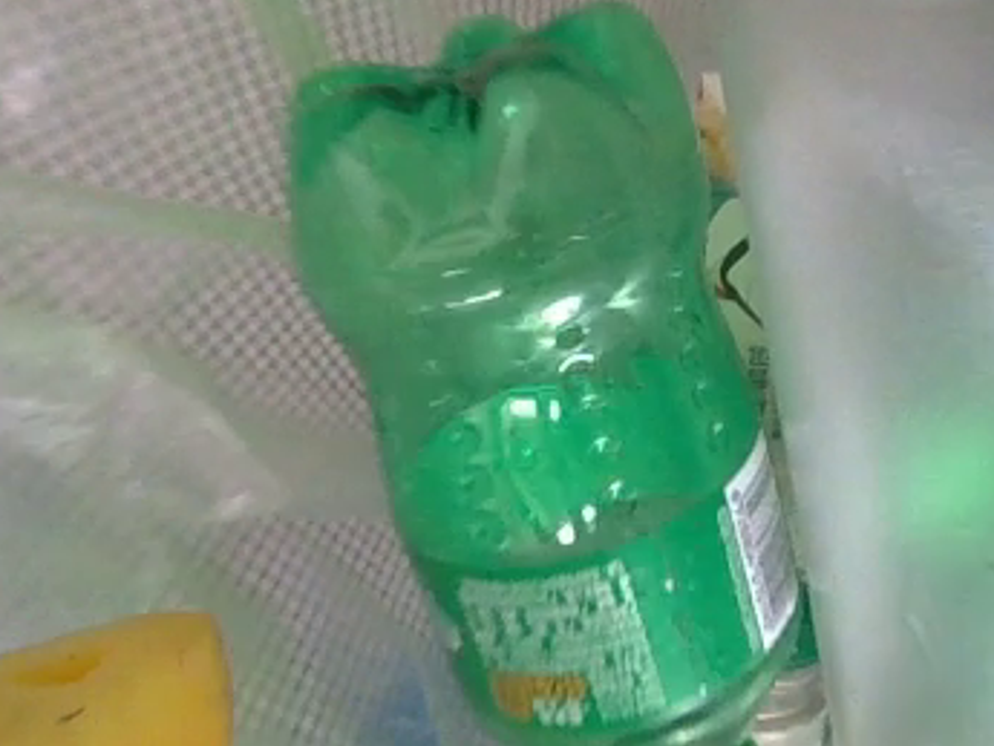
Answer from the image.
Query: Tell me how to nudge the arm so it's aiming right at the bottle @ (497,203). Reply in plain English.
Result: 2.1 cm to the left and 1.3 cm up.
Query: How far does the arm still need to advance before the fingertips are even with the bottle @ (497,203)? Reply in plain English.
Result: 6.8 cm more.
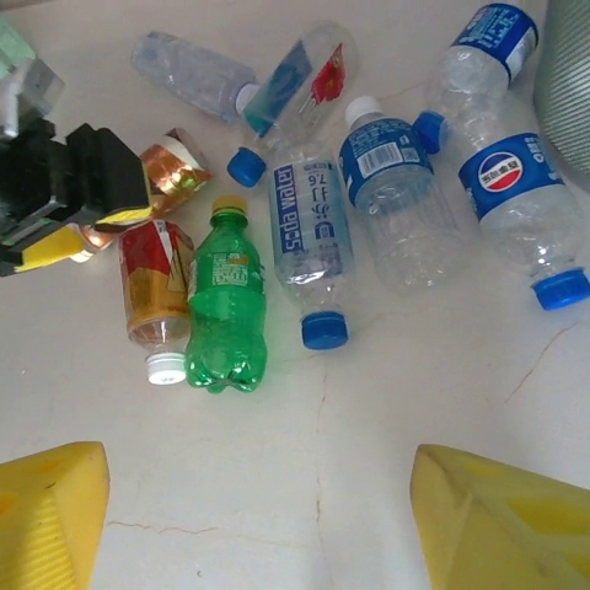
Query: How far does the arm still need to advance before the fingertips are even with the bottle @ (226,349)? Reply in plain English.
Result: 22.0 cm more.
